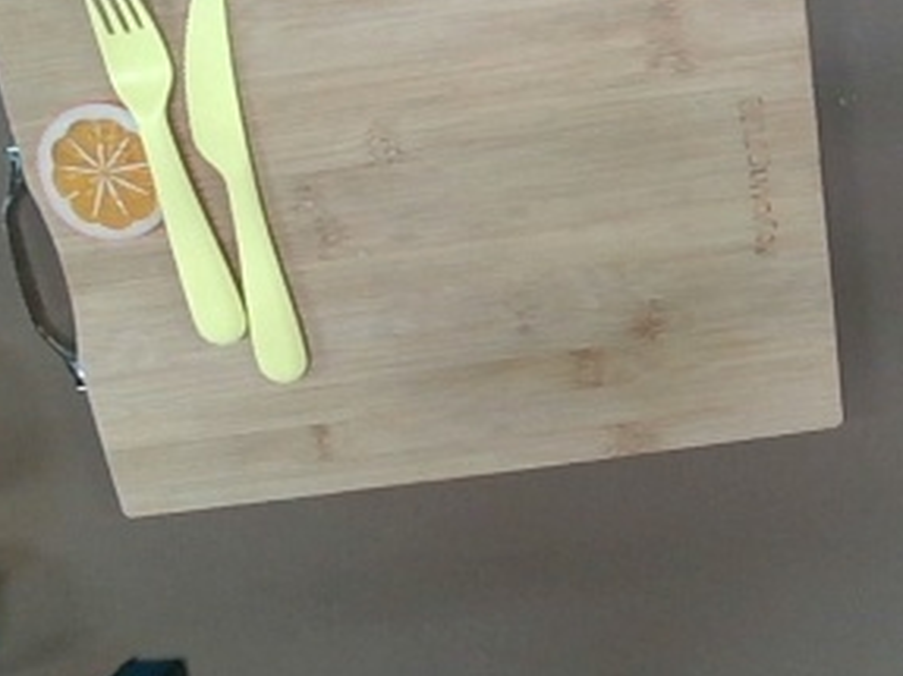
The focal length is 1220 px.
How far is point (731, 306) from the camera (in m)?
0.527
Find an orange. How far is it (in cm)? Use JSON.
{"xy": [99, 187], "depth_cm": 50.1}
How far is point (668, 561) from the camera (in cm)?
57.7
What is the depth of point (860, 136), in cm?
52.1
